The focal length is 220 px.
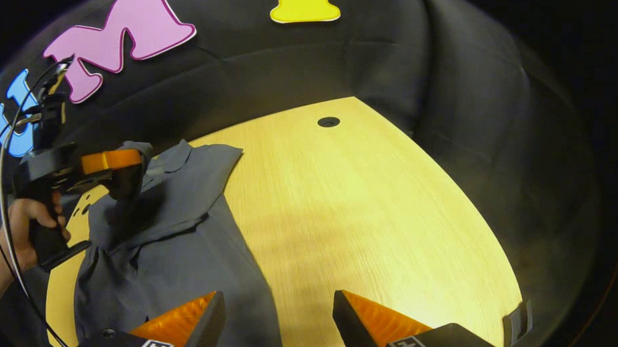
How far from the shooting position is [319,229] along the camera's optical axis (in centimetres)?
29.1

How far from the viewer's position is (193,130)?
0.549 meters

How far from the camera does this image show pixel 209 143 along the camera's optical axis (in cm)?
54.7

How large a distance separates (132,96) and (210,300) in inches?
21.53

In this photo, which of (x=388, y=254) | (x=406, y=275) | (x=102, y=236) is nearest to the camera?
(x=406, y=275)

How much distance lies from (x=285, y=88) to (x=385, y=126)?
0.276 m

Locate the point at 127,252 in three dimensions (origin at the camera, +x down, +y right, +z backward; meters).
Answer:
(0.159, -0.343, -0.274)

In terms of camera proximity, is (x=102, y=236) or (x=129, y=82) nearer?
(x=102, y=236)

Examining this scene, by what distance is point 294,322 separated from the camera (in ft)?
0.625

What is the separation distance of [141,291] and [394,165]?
0.492 m

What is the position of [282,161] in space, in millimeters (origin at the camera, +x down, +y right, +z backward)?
(-28, -52, -425)

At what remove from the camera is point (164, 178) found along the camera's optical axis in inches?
17.53

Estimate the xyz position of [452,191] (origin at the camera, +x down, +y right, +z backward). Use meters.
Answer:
(0.021, 0.243, -0.302)

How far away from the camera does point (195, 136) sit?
57.0 centimetres

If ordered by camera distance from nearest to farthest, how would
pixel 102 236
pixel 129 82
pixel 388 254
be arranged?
pixel 388 254, pixel 102 236, pixel 129 82

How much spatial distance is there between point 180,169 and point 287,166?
0.882 ft

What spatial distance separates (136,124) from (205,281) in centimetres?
50.8

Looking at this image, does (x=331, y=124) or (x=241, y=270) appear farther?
(x=331, y=124)

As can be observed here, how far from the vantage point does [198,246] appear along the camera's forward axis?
0.286m

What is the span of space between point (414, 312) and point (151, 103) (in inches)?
27.05

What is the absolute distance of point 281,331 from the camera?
18.2 cm

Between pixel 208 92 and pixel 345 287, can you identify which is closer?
pixel 345 287

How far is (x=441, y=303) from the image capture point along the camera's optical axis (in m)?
0.177
